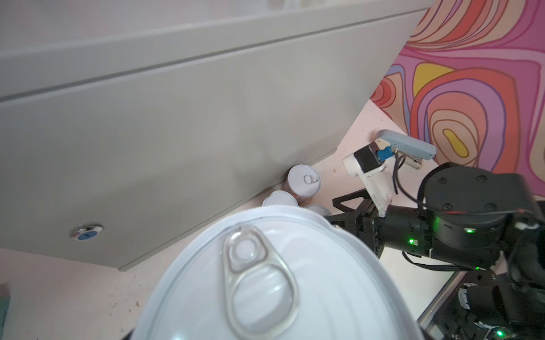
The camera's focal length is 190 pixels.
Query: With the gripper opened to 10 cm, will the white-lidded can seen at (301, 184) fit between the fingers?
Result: Yes.
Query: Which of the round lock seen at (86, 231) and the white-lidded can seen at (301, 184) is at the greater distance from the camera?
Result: Of the round lock seen at (86, 231) and the white-lidded can seen at (301, 184), the one sitting further away is the white-lidded can.
